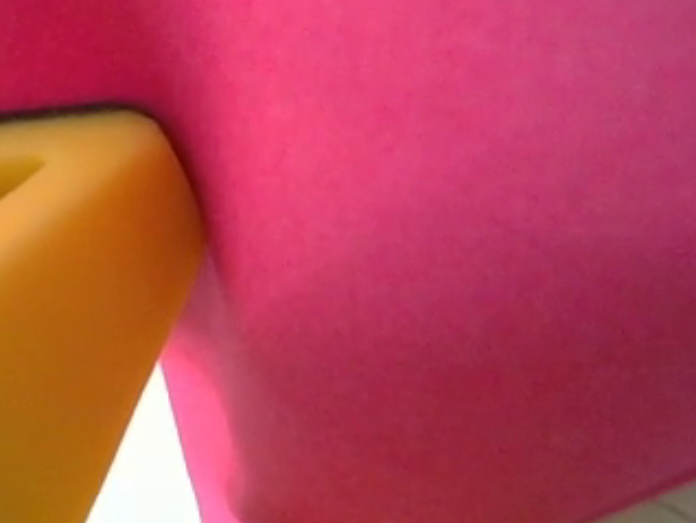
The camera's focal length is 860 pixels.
* **point x=106, y=42 depth estimate:** 5.9cm
* **point x=154, y=292 distance from lens:** 6.6cm
* **depth reading for point x=73, y=445:** 6.1cm
* **point x=147, y=219 observed depth:** 6.3cm
* **range to point x=263, y=329:** 6.6cm
* **depth reading for point x=88, y=79:** 6.1cm
